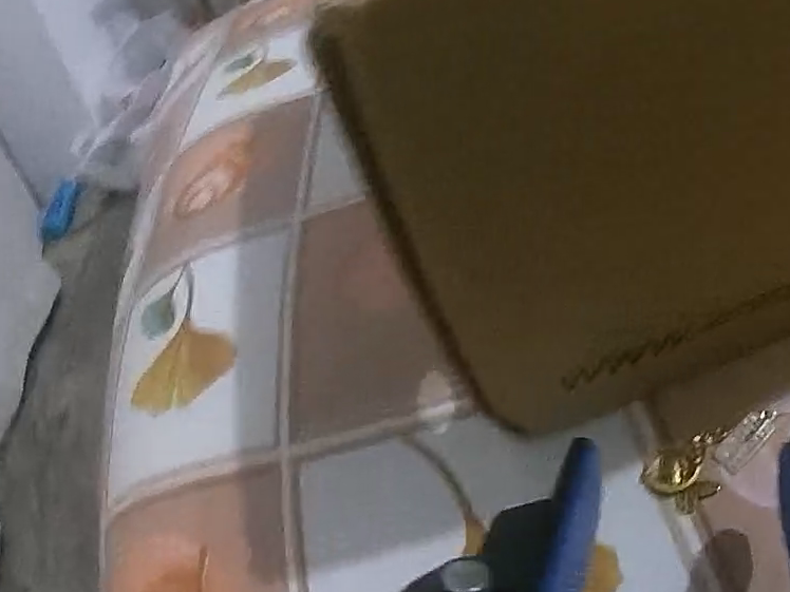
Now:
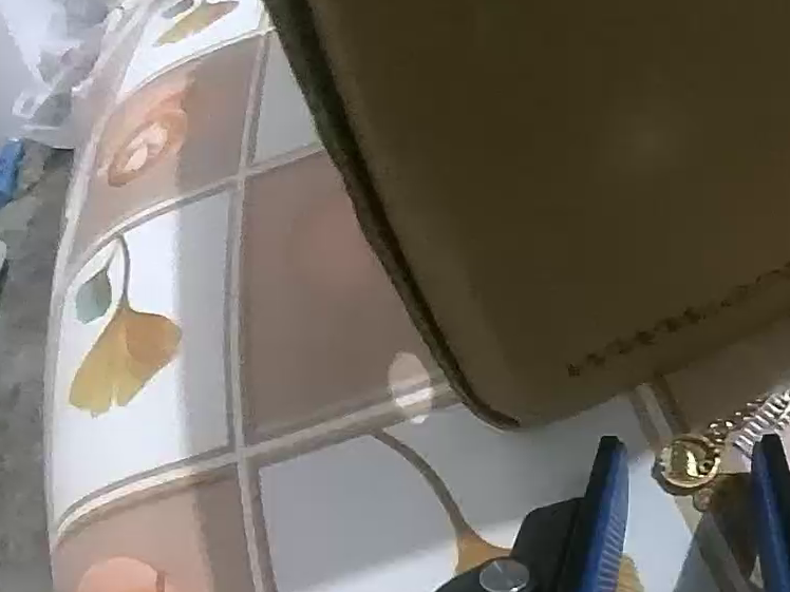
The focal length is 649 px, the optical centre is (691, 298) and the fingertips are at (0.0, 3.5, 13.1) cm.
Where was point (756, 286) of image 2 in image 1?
[736, 314]
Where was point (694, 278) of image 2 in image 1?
[678, 306]
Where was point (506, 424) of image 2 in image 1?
[515, 433]
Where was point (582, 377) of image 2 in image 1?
[576, 391]
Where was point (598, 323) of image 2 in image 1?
[592, 345]
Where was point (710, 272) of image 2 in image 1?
[683, 299]
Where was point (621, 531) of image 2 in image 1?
[590, 532]
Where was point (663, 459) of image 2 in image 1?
[651, 467]
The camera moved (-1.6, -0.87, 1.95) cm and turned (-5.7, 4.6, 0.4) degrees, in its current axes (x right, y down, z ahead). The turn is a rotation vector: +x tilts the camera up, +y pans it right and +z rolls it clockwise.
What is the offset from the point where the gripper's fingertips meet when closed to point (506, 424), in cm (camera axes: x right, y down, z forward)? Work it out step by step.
Match in image 1: (515, 433)
Lens distortion: small
With the camera's turn undone = (515, 433) rotated by (5.7, -4.6, -0.4) degrees = (462, 371)
Disparity in y = 371 - 424 = -53 px
Pixels from centre = 371 - 298 = 73 px
Depth = (focal length · move down - pixels from centre · move ahead) / disparity = (649 · (-0.87) - 73 · 1.95) / (-53) = (-564.63 - 142.35) / (-53) = -706.98 / (-53) = 13.3 cm
Right of the camera ≈ -4.0 cm
Down from the camera ≈ 2.7 cm
Offset = (right, down, depth) - fingertips = (-4.0, 2.7, 13.3) - (0.0, 3.5, 13.1) = (-4.0, -0.8, 0.2) cm
Would closing now pinch that exact spot? maybe
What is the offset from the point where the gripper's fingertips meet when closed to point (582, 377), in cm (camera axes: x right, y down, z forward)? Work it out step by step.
Match in image 1: (576, 391)
Lens distortion: small
With the camera's turn undone = (576, 391) rotated by (5.7, -4.6, -0.4) degrees = (523, 328)
Disparity in x = 523 - 582 = -59 px
Pixels from centre = 523 - 691 = -168 px
Depth = (focal length · move right - pixels from centre · move ahead) / disparity = (649 · (-1.6) - (-168) · 1.95) / (-59) = (-1038.4 - (-327.6)) / (-59) = -710.8 / (-59) = 12.0 cm
Right of the camera = (x - centre x) · depth / focal length = (582 - 691) · 12.0 / 649 = -2.0 cm
Down from the camera = (y - centre y) · depth / focal length = (377 - 298) · 12.0 / 649 = 1.5 cm
Offset = (right, down, depth) - fingertips = (-2.0, 1.5, 12.0) - (0.0, 3.5, 13.1) = (-2.0, -2.0, -1.1) cm
Would closing now pinch that exact spot? no
